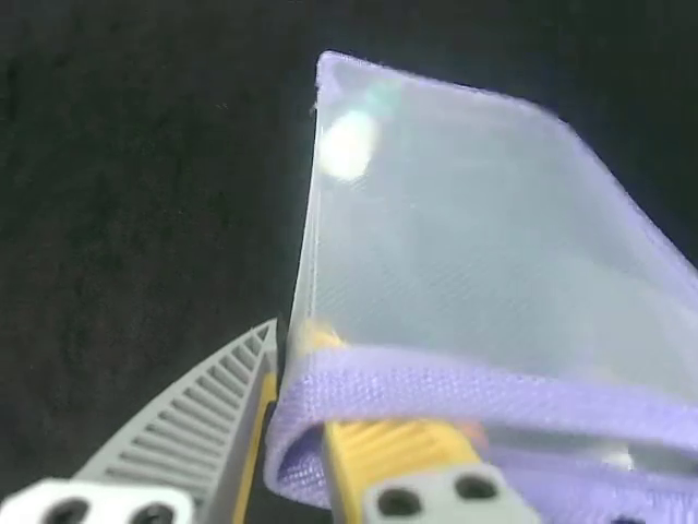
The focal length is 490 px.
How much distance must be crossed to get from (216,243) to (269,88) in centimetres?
9.2

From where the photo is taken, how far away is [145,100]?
27.3 centimetres

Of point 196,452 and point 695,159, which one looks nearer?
point 196,452

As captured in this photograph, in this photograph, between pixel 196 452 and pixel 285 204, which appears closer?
pixel 196 452

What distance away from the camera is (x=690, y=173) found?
1.005 ft

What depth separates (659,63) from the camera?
0.990 feet

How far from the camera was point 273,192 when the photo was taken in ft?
0.924

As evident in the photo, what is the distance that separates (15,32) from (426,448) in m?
0.307

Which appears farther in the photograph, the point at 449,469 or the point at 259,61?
the point at 259,61

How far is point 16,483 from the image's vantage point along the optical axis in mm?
272

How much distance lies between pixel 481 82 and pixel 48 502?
0.289 metres

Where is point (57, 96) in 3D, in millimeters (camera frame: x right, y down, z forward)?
(-159, -90, 269)

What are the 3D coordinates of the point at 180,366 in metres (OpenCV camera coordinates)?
(-0.094, 0.058, 0.276)

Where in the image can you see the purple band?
[490, 388]

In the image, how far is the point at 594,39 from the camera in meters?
0.297

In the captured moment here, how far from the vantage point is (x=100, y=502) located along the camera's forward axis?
70 millimetres

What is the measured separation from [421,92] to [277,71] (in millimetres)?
83

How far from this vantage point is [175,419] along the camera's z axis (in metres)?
0.091
